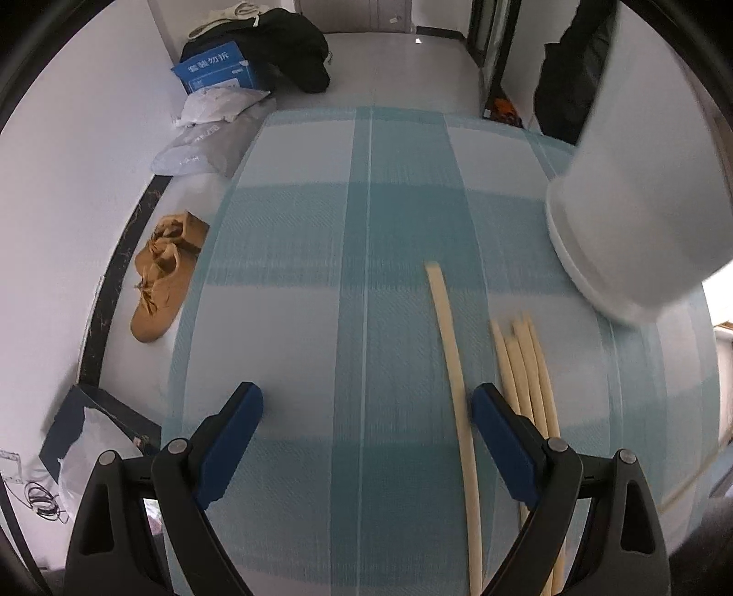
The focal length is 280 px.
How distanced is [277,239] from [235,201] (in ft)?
0.152

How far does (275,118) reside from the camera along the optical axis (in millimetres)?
188

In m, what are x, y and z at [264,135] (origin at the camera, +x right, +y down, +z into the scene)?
(-0.079, -0.137, 0.178)

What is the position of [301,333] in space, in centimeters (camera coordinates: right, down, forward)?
(-2.9, 1.0, 12.5)

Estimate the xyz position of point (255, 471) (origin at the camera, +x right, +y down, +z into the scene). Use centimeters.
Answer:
(-4.8, 7.0, 10.3)

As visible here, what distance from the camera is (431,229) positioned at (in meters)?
0.144

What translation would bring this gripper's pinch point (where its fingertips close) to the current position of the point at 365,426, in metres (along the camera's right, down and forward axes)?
(0.000, 0.012, -0.019)

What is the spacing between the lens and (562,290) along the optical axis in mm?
130

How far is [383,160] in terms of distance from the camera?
0.538 ft

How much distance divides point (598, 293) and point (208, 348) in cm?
20.1

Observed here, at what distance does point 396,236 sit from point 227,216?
0.102 m

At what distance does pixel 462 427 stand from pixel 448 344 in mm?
37

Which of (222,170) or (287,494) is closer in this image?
(287,494)

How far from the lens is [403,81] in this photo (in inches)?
37.23

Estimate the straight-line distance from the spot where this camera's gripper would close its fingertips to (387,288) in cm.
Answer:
4.7

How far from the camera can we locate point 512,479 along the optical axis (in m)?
0.069

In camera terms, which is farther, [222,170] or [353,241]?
[222,170]

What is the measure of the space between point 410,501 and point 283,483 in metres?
0.054

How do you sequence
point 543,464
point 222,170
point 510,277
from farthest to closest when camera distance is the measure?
point 222,170
point 510,277
point 543,464

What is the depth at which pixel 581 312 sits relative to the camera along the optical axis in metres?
0.125

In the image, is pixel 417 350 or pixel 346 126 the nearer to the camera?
pixel 417 350

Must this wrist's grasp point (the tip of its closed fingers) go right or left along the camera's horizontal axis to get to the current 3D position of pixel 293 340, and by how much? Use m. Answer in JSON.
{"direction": "left", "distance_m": 0.032}

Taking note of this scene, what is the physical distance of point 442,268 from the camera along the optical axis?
136 millimetres

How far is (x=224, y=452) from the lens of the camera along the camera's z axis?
0.072m

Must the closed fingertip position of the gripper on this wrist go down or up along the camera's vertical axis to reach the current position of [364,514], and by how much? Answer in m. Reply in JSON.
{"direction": "down", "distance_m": 0.050}

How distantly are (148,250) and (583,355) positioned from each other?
0.850 meters

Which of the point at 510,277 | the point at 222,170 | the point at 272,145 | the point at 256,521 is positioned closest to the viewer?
the point at 256,521
